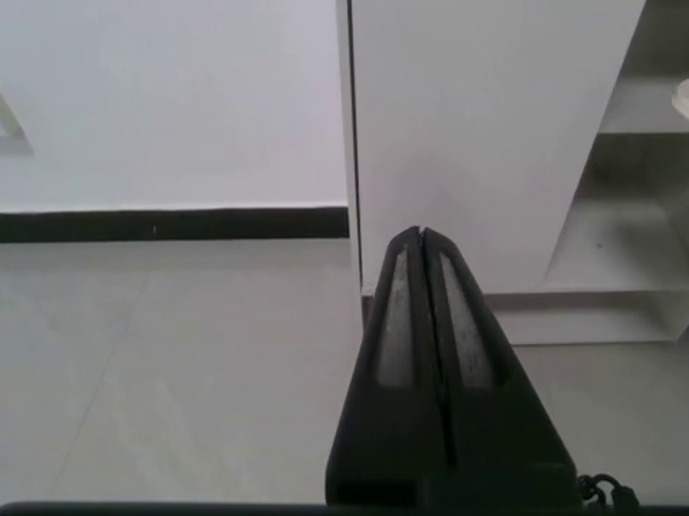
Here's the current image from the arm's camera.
depth of the spot at (583, 177) (centimetres): 81
the spot at (32, 316) depth value (centimetres): 85
Distance (the spot at (134, 37), the spot at (583, 177)) (centimetres): 78
closer to viewer the spot at (464, 168) vs the spot at (460, 73): spot at (460, 73)
depth reading for the spot at (134, 37) (centimetres): 72
